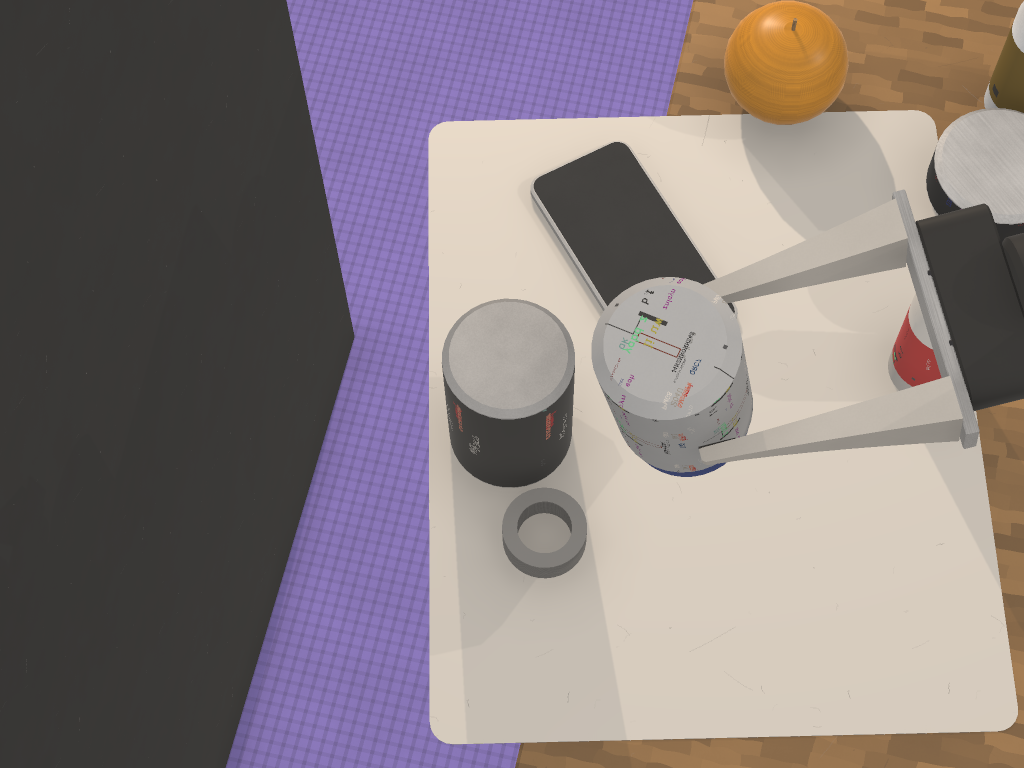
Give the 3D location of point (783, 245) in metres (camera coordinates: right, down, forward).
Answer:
(0.173, -0.088, 1.154)

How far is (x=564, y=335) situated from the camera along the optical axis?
1.006 m

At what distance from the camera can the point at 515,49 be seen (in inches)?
86.28

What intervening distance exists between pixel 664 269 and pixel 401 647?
843 mm

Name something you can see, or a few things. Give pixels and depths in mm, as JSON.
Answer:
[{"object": "can", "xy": [509, 391], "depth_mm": 992}]

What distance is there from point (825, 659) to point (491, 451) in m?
0.226

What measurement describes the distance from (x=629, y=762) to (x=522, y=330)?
24.9 cm

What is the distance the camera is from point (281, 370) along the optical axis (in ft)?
5.635

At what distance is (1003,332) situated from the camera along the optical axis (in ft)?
2.585

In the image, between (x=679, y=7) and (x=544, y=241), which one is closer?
(x=544, y=241)

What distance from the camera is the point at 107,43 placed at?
43.30 inches

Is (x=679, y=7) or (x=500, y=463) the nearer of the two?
(x=500, y=463)

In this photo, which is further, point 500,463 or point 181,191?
point 181,191

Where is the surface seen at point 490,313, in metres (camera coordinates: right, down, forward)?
(-0.012, -0.039, 1.012)

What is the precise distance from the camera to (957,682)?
1033 mm

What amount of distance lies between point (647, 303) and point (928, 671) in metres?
0.373

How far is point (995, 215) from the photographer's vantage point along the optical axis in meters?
1.122

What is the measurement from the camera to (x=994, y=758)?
1.015m
